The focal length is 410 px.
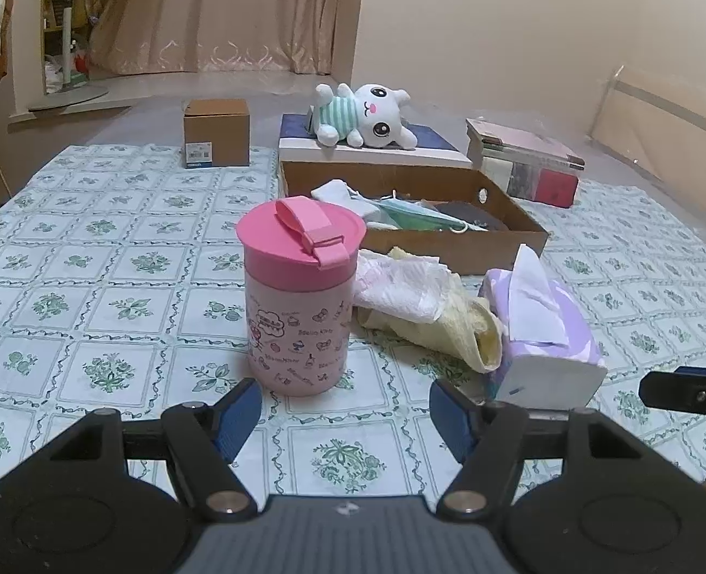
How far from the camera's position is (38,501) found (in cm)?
4.7

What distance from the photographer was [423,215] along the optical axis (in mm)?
480

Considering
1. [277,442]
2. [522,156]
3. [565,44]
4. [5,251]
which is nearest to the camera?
[277,442]

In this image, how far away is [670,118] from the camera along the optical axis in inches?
46.13

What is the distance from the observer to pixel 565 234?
2.107 feet

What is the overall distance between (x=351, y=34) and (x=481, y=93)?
585mm

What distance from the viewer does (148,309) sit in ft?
1.22

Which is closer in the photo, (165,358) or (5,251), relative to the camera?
(165,358)

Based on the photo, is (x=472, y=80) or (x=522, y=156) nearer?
(x=522, y=156)

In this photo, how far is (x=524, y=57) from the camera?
1409mm

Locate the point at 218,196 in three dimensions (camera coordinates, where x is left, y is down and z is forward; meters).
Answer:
(0.208, -0.141, 0.594)

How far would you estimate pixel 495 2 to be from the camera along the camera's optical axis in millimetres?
1259

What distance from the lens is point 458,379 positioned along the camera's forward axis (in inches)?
13.87

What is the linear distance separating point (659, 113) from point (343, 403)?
179.7 cm

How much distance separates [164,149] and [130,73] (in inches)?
64.73

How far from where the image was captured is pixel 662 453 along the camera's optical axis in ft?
0.94

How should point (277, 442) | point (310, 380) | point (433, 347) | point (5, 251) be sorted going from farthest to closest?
point (5, 251)
point (433, 347)
point (310, 380)
point (277, 442)

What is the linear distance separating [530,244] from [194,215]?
462 mm

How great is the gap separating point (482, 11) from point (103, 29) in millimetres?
1941

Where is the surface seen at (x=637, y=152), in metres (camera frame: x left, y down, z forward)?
(-1.254, -0.590, 1.383)

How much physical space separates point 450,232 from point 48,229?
0.55 metres

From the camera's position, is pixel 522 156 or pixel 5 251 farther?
pixel 522 156

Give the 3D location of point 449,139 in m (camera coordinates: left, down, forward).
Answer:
(-0.267, -0.407, 1.045)
